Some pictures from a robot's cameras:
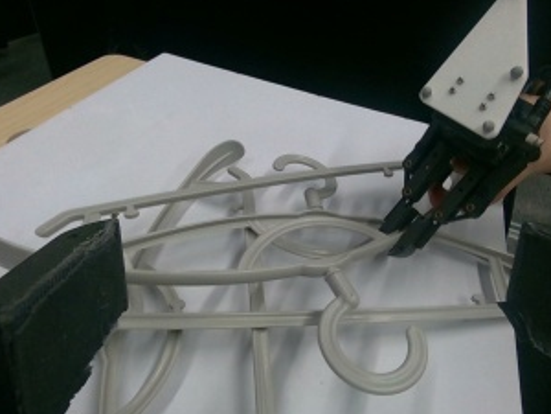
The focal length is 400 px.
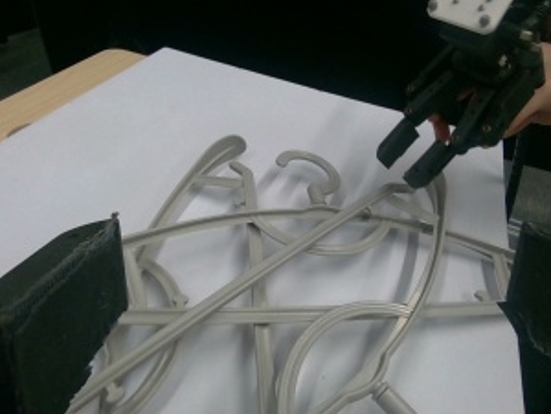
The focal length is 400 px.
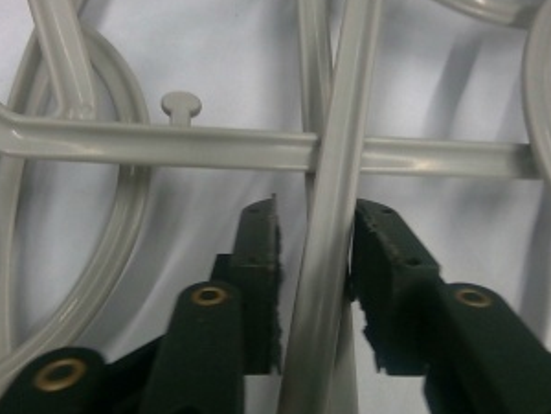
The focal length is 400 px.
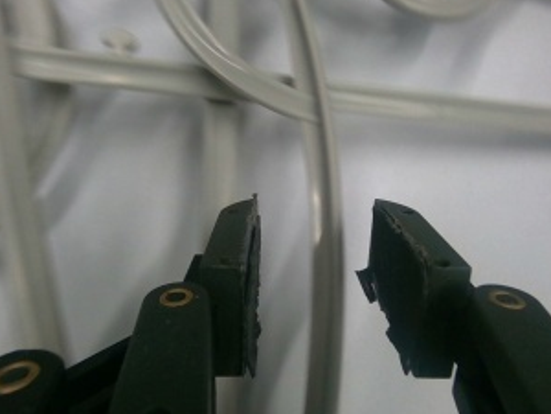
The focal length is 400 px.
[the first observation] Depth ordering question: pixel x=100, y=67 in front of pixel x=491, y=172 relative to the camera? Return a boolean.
false
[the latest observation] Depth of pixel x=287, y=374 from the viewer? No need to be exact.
13 cm
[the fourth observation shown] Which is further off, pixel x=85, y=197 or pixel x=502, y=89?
pixel x=502, y=89
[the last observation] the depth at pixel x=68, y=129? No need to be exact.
15 cm
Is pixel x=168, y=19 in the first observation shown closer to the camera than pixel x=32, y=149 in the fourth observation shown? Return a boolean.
false
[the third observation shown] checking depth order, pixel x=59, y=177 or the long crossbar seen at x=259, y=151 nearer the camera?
the long crossbar seen at x=259, y=151
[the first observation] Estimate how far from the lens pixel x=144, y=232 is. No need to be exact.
34 cm
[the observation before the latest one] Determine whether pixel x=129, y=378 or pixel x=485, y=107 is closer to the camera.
pixel x=129, y=378
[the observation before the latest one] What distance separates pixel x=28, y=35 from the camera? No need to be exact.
15 cm
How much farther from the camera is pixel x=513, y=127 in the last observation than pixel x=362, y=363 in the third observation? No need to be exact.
4 cm
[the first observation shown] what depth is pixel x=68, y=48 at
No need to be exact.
144 cm
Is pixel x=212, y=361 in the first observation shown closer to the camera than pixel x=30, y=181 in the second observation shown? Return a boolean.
true
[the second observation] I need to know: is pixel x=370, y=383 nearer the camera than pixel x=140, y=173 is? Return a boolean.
true
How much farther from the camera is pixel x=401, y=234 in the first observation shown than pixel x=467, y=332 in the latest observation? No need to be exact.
24 cm
